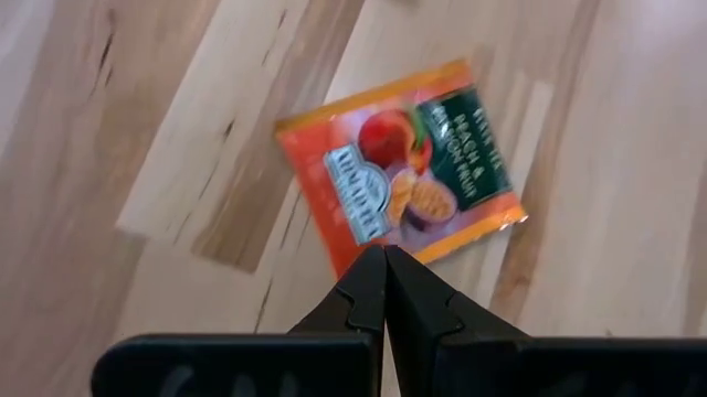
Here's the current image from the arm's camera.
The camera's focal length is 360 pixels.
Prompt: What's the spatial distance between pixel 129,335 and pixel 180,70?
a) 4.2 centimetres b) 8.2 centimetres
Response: b)

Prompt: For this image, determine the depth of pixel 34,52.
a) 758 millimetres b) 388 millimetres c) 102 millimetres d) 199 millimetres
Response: c)

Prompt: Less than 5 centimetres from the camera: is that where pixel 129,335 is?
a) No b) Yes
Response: a)

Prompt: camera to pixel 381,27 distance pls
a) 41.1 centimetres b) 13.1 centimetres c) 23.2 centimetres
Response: b)

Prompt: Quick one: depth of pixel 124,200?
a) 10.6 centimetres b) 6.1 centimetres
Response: a)

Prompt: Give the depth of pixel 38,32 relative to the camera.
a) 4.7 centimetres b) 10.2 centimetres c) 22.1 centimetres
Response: b)

